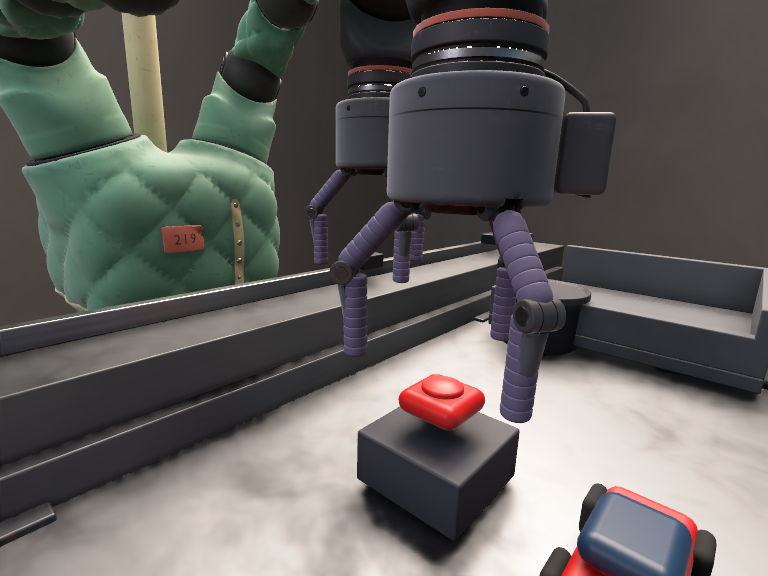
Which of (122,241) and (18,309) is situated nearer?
(122,241)

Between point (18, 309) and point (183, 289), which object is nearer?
point (183, 289)

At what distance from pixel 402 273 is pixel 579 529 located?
0.21 metres

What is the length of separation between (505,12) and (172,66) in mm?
1983

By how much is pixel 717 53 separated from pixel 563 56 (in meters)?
0.65

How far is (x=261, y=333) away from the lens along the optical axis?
38.4cm

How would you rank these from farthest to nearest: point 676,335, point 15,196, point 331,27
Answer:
point 331,27 → point 15,196 → point 676,335

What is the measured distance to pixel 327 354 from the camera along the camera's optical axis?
43.6 centimetres

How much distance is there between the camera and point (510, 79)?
0.560ft

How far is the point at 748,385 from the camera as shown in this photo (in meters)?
0.43

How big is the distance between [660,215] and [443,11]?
2253mm

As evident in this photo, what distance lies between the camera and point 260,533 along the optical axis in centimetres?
25.5

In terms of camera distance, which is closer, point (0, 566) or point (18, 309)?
point (0, 566)

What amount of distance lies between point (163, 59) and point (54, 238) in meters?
1.37

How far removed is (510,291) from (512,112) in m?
0.13

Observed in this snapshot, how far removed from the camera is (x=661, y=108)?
76.92 inches

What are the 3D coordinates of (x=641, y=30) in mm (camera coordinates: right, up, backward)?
(1173, 1173, -1954)

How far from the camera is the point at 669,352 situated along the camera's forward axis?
473 mm

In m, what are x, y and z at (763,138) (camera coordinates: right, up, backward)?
(1.547, 0.609, -1.748)

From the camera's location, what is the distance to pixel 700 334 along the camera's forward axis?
0.45 meters

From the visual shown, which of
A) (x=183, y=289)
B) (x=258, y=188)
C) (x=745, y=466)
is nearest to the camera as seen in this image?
(x=745, y=466)

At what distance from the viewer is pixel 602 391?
0.44 metres

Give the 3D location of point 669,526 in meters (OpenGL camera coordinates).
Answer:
(0.141, -0.118, -0.212)
